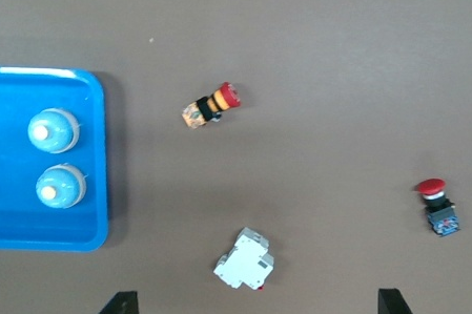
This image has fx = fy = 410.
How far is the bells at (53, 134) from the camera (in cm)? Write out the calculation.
Actual size ≈ 6.2 cm
Edge pixels: (53, 108), (53, 152)
Apparent size = 152 - 108 = 44 px
Distance = focal length · actual size / apparent size = 410 · 6.2 / 44 = 57.8 cm
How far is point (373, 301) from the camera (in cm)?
63.2
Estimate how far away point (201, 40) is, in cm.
57.6
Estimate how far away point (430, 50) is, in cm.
57.3
